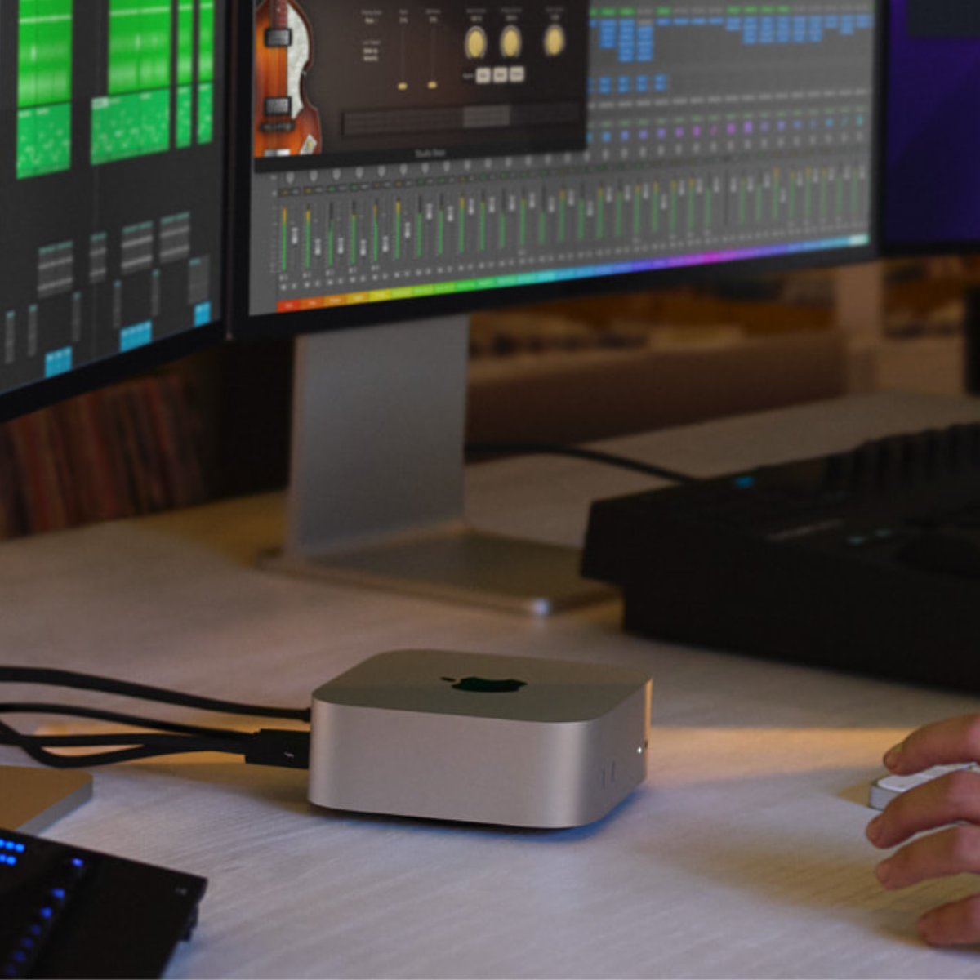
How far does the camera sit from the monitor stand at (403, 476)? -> 184.2 cm.
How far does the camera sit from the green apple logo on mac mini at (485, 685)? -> 136.3 cm.
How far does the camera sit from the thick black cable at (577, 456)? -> 210.2 cm.
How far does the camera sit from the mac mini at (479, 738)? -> 131.1 cm.
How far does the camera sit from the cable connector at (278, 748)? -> 136.4 cm.
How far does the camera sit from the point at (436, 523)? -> 187.4 cm.
